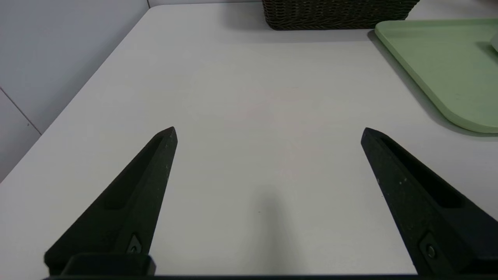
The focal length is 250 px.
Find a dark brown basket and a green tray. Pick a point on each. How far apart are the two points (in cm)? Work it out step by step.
Dark brown basket: at (291, 14), depth ~ 41.1 cm
Green tray: at (443, 51), depth ~ 36.1 cm
Gap across the image ~ 22.7 cm
Depth gap = 41.1 - 36.1 = 5.0 cm
Total distance = sqrt(gap across the image**2 + depth gap**2) = sqrt(22.7**2 + 5.0**2) = 23.2 cm
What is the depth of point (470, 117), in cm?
25.8
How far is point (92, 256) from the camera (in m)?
0.058
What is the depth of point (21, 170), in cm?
22.7
